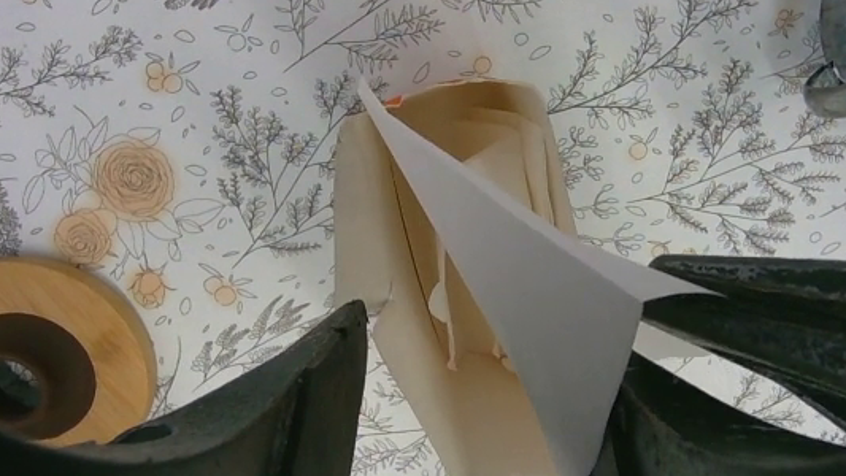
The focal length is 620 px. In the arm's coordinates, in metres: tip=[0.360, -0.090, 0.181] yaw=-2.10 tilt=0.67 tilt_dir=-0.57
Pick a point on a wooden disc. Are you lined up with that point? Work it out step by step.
Wooden disc: pixel (53, 365)
Spot straight below the gripper: (450, 208)
Error right in the picture ≈ -0.194 m
Error up in the picture ≈ -0.072 m
Picture right, in the arm's axes = (cos(yaw), sin(yaw)) = (cos(-2.10), sin(-2.10)) = (-0.505, -0.863)
Picture up, in the arm's axes = (-sin(yaw), cos(yaw)) = (0.863, -0.505)
Move = error right * picture right + error up * picture up = -0.194 * (-0.505, -0.863) + (-0.072) * (0.863, -0.505) = (0.036, 0.204) m
Goal = tip + move = (0.360, -0.090) + (0.036, 0.204) = (0.396, 0.114) m
Distance to move = sqrt(0.036^2 + 0.204^2) = 0.207 m
Lined up (within 0.02 m)? 0.207 >= 0.02, so no
